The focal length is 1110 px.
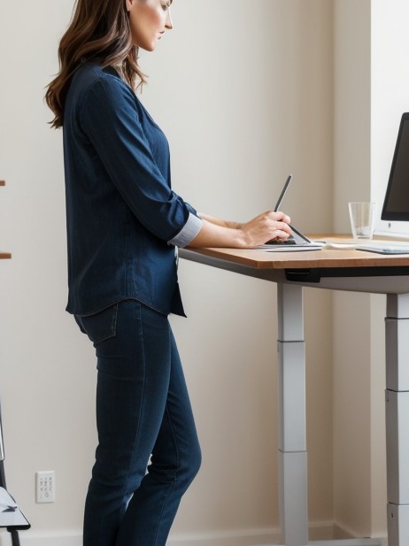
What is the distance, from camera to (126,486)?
7.81 ft

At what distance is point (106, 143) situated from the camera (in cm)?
224

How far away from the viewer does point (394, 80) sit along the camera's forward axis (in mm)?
3408

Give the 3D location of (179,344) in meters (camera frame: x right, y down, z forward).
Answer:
(-0.08, 0.23, 3.58)

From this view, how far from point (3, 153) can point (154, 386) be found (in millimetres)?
1369

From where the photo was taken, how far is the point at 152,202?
2.23 metres

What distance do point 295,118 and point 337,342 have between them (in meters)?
0.75

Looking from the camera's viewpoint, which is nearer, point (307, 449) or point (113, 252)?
point (113, 252)

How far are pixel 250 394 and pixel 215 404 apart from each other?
0.12m

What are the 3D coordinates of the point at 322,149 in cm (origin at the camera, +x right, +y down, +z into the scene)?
(39, -41, 367)

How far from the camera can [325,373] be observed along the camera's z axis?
3700 millimetres

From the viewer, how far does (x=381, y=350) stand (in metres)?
3.41

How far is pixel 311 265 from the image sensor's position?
7.24ft

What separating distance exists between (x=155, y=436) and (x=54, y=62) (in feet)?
4.97

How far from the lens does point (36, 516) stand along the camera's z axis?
3.50 metres

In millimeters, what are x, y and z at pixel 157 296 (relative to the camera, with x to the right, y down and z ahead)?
(-98, 50, 2303)

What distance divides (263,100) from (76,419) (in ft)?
3.90

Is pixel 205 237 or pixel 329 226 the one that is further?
pixel 329 226

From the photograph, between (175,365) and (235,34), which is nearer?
(175,365)

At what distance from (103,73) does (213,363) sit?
1.53 metres

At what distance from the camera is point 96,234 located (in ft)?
7.54
